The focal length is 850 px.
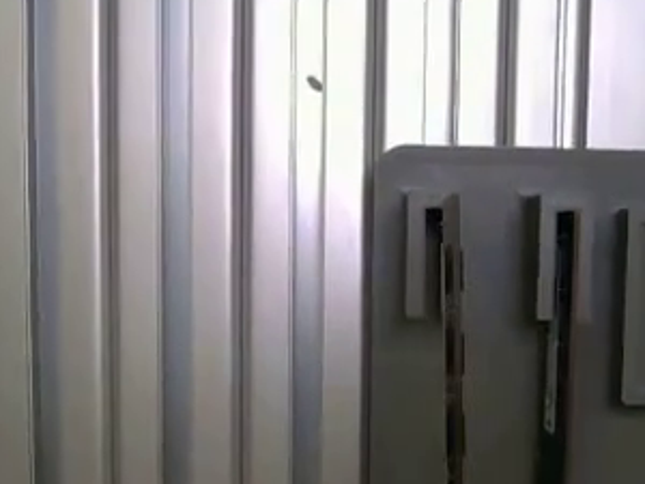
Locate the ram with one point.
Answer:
(454, 360)

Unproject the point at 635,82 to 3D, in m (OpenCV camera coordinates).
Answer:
(0.095, -0.048, 0.256)

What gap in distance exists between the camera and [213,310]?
0.263 meters

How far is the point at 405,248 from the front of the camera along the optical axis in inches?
9.86

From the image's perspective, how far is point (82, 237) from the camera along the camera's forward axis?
26.5cm

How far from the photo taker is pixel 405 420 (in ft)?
0.826

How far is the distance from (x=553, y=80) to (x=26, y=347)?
180 millimetres

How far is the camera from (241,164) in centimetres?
26.3

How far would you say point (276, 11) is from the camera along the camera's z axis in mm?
262

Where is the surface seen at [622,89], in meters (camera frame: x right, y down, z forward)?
(0.091, -0.046, 0.257)

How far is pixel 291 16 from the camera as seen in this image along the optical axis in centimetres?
26.2

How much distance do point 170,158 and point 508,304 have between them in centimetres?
11.0

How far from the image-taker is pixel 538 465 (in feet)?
0.815

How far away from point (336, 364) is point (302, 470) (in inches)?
1.37

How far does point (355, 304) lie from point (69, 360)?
0.089m
